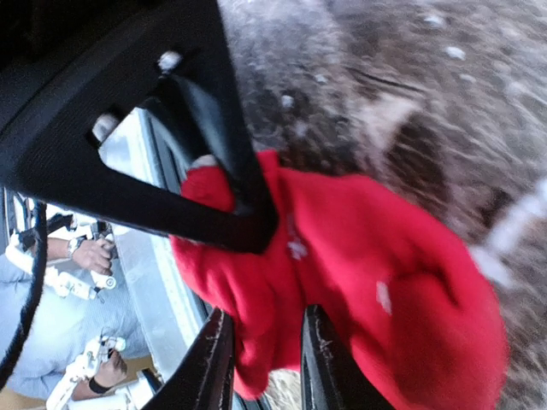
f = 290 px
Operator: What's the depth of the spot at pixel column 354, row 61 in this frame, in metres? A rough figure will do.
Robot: 0.07 m
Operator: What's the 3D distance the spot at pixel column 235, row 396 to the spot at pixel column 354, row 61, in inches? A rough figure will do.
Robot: 9 in
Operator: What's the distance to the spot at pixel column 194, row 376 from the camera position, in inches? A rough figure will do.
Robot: 2 in
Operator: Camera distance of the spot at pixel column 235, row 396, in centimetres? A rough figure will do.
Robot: 18 cm
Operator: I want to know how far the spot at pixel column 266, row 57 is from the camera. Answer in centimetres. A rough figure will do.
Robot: 9 cm
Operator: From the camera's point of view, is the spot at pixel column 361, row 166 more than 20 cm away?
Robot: No
